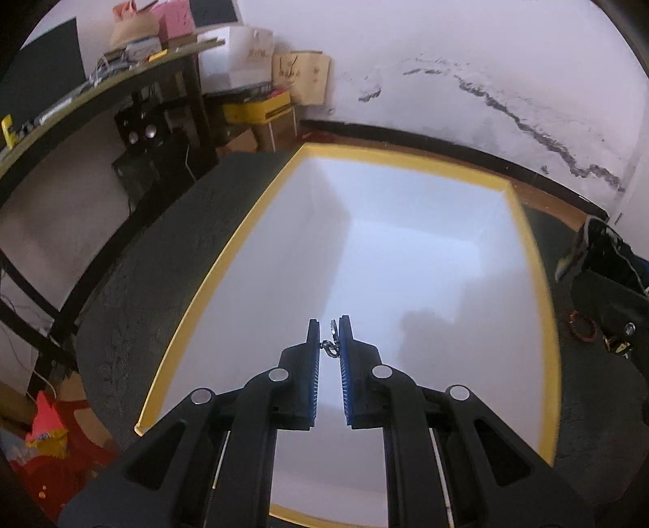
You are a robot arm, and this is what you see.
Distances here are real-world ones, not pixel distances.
Question: Please determine how far apart the spot at [449, 393] and the spot at [271, 203] are. No need to be exact. Say it as you would aloud.
Answer: eight inches

Question: Pick the nearer of the spot at [243, 377] and the spot at [420, 171].
Answer: the spot at [243, 377]

Question: Determine whether the spot at [441, 96] is located at a distance greater than 75 inches from the camera.
Answer: no

Question: Work out how far the spot at [441, 96] is from the spot at [243, 377]. No need to be exact. Say it as you would aloud.
Answer: sixty-two inches

